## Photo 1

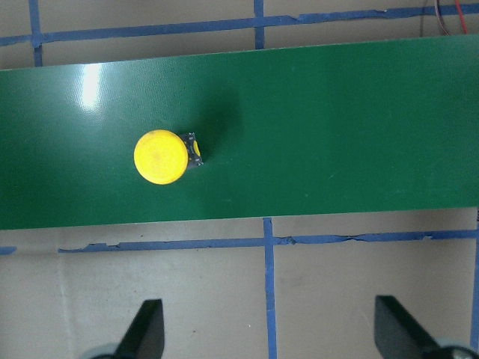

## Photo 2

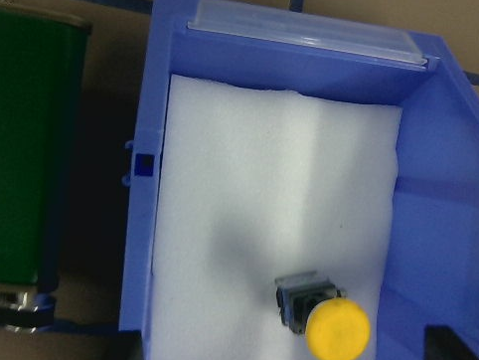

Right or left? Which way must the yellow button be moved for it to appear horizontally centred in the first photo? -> right
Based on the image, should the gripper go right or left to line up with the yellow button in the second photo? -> right
